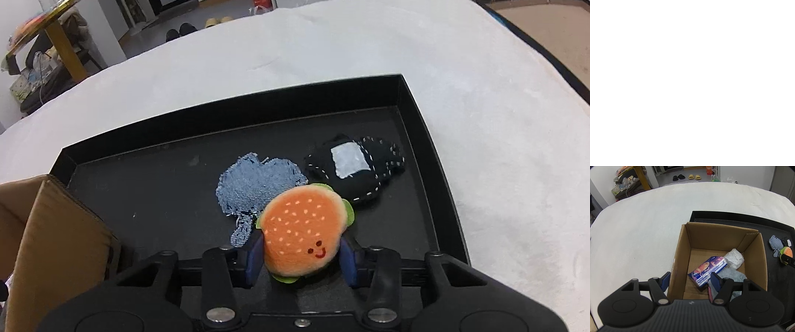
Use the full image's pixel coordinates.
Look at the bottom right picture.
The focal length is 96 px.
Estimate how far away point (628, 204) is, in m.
0.489
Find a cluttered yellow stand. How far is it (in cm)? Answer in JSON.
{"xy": [642, 178], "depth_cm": 70.2}
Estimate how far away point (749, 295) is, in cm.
6.0
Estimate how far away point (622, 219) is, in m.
0.412
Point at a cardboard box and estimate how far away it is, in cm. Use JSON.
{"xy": [682, 247], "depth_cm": 16.5}
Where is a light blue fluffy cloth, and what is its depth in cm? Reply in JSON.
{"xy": [731, 274], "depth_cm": 14.9}
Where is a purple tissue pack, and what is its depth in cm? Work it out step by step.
Location: (708, 270)
Endpoints: (693, 281), (724, 258)
Apparent size = sqrt((724 - 693)^2 + (281 - 258)^2) = 39 px
Actual size: about 7.1 cm
Depth = focal length * actual size / apparent size = 96 * 7.1 / 39 = 17.5 cm
